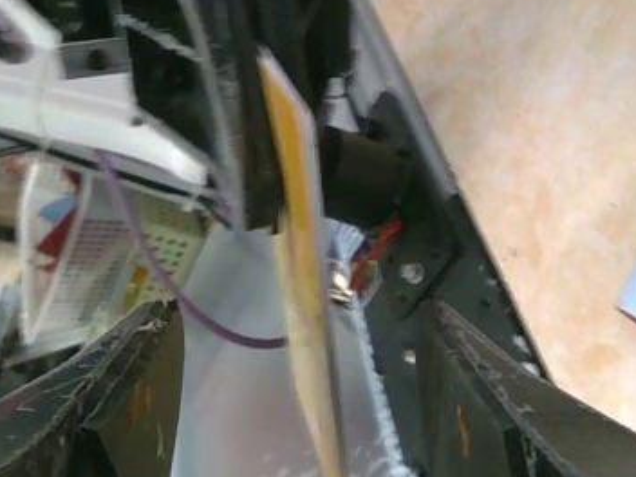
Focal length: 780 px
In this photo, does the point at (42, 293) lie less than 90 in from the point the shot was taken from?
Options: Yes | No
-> Yes
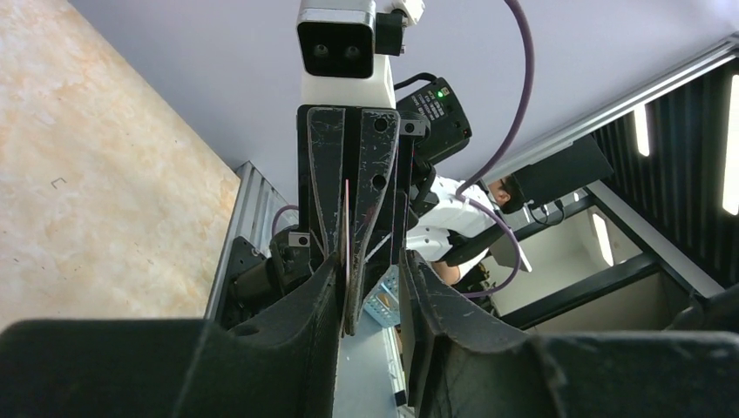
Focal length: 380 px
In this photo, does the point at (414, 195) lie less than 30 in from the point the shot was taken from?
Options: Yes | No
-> Yes
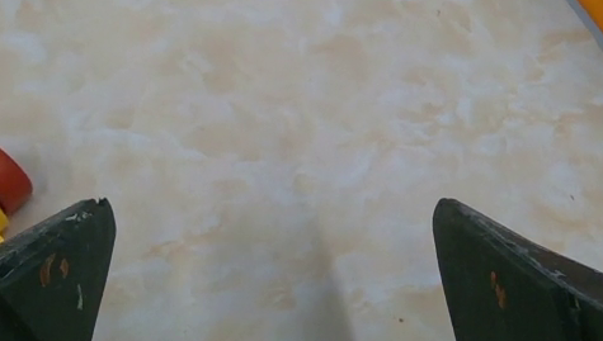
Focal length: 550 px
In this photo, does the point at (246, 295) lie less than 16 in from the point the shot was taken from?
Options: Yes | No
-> Yes
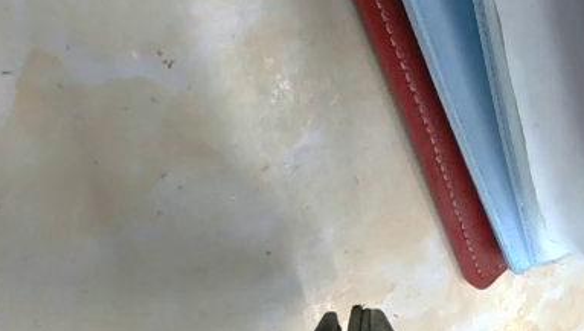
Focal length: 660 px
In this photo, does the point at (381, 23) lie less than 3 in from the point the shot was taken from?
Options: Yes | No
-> No
